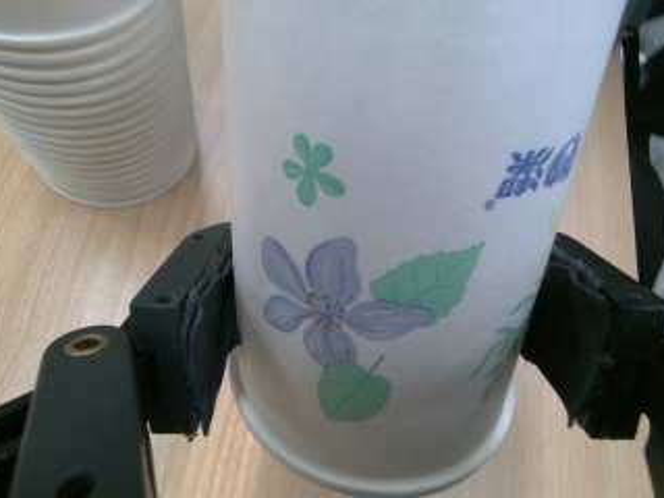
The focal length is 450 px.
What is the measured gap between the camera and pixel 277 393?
0.277 feet

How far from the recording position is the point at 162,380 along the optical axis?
74mm

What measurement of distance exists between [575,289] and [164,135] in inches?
5.96

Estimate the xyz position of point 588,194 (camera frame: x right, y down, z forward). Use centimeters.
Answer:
(14.2, -3.1, 25.1)

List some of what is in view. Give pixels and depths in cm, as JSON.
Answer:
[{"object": "paper cup", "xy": [376, 208], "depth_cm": 6.0}]

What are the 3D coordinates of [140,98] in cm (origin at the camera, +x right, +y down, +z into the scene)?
(-6.3, -4.9, 14.6)

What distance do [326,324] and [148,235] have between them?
14.8 centimetres

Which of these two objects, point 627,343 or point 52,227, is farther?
point 52,227

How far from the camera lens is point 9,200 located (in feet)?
0.617

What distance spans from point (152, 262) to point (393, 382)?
146 mm

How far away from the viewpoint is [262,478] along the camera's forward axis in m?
0.170

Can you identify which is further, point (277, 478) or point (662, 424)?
point (277, 478)

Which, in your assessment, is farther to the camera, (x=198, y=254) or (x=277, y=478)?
(x=277, y=478)

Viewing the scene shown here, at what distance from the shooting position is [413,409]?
0.077 meters

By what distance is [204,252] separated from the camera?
0.289ft

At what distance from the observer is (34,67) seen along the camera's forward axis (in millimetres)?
118

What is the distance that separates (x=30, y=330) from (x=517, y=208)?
0.184m

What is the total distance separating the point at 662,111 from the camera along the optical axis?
1.043ft
